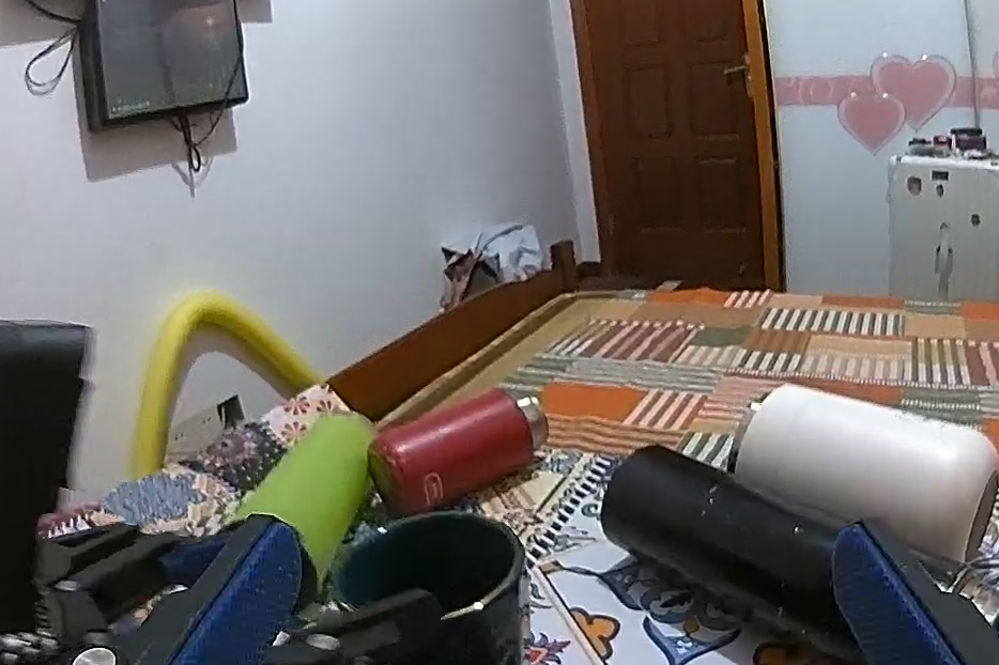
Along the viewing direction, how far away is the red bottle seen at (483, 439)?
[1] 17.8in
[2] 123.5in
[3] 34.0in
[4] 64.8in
1
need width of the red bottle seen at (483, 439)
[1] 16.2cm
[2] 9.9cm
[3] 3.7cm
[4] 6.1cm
4
